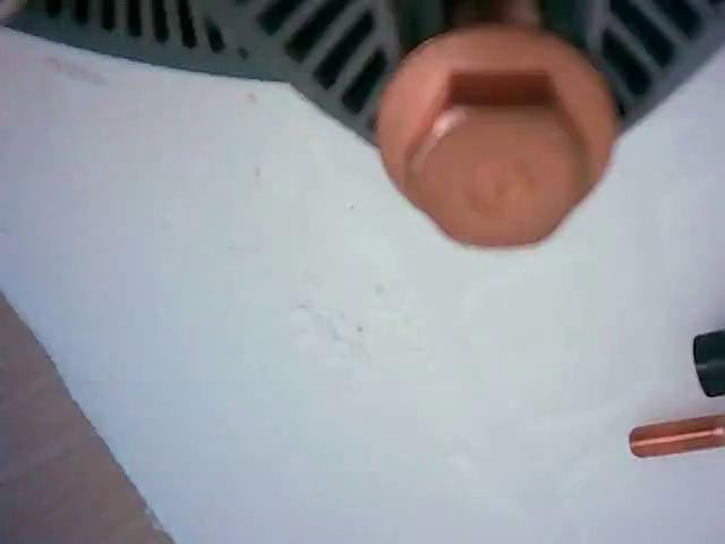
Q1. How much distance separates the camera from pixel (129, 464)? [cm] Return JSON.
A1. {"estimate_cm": 23.4}

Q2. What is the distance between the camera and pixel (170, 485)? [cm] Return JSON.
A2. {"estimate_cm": 23.3}

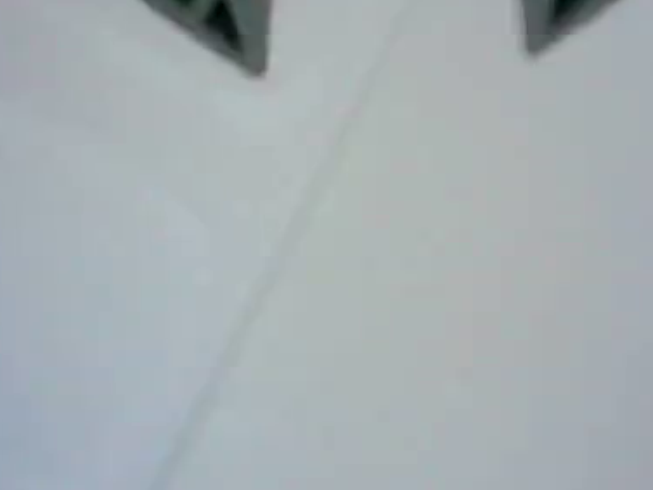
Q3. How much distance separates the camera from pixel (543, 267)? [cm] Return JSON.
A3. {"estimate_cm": 25.8}

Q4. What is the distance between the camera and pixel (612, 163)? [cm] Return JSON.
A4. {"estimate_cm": 26.3}

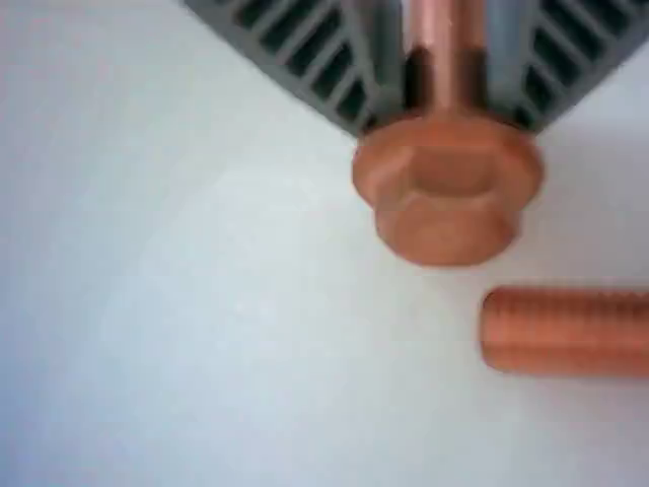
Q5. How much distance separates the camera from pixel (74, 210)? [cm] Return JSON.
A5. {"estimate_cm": 11.7}

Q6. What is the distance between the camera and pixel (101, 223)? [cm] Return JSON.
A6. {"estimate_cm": 11.9}

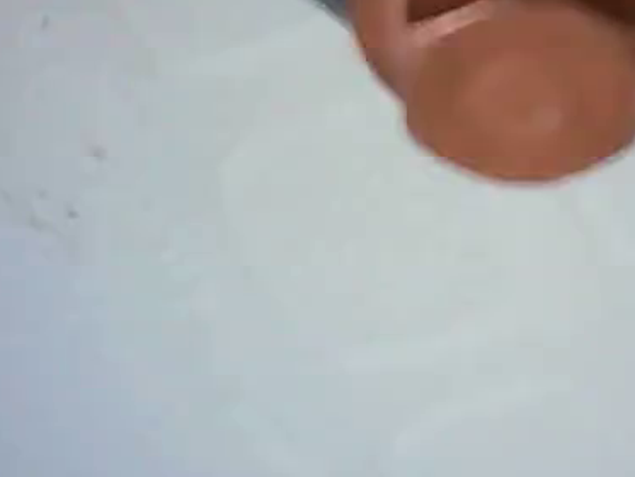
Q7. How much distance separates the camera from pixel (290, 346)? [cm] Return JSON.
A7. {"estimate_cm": 26.3}

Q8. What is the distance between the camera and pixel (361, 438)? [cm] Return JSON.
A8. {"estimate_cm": 26.2}

